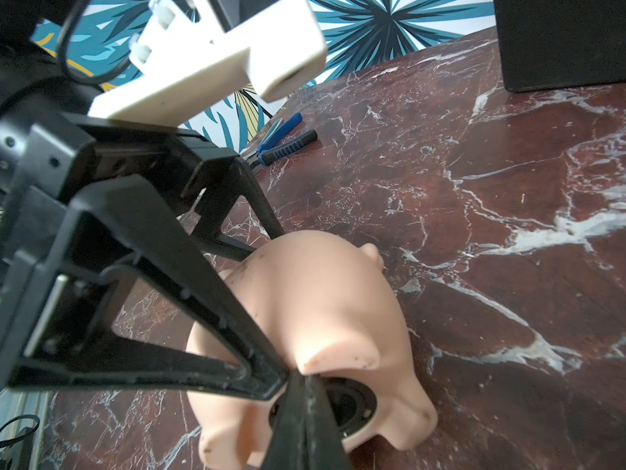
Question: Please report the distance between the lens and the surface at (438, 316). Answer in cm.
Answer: 16.9 centimetres or so.

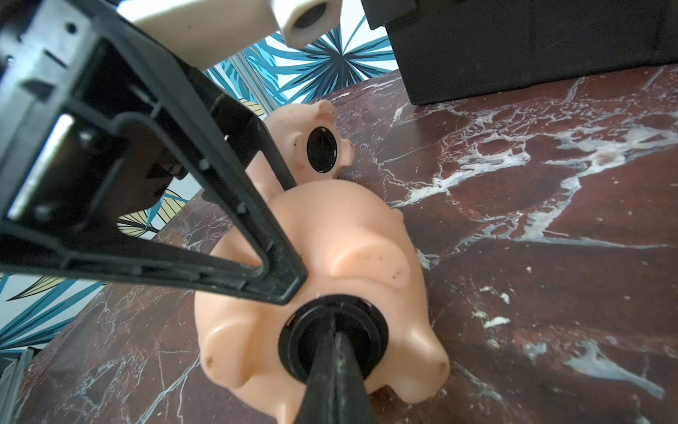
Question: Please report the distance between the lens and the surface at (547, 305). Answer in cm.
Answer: 12.2 centimetres or so.

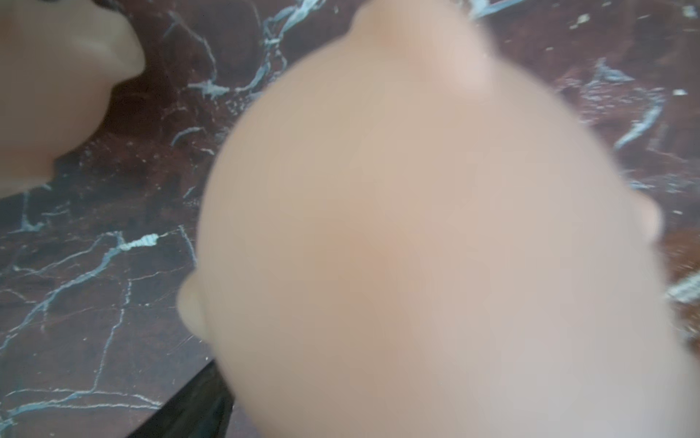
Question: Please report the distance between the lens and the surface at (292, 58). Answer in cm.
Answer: 12.6 centimetres or so.

